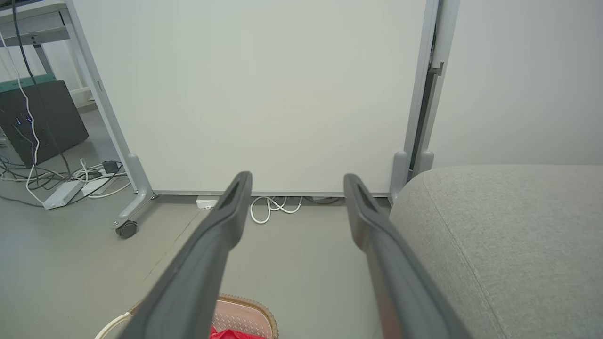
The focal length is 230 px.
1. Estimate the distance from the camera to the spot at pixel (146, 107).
0.752 metres
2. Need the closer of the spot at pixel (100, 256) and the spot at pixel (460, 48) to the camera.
the spot at pixel (460, 48)
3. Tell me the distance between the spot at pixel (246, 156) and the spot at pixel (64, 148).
1.734 metres
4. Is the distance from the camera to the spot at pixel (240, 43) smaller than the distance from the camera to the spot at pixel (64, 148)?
yes
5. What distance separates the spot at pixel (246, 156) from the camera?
0.804 metres
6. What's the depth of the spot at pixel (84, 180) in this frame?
1.163 metres
